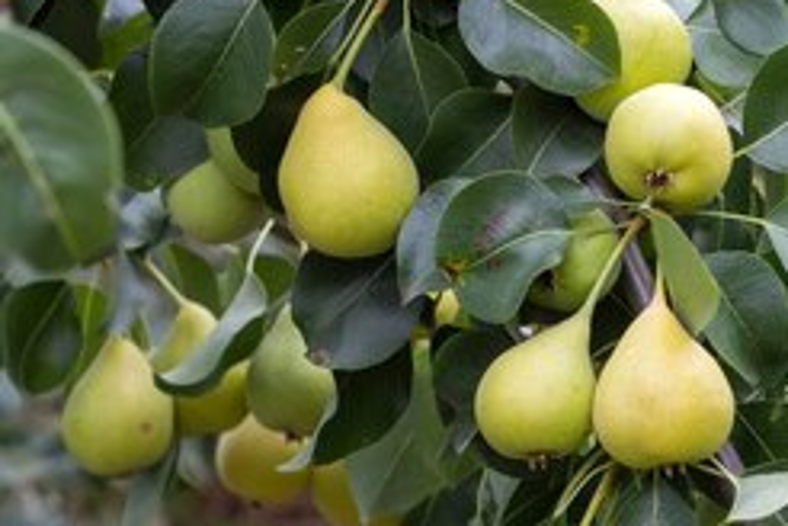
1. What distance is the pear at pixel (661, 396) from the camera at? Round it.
5 feet
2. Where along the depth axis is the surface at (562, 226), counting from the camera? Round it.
5 feet
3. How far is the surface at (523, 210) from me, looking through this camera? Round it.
5 feet
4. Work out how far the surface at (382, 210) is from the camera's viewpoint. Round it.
5 feet
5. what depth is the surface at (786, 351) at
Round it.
5 feet
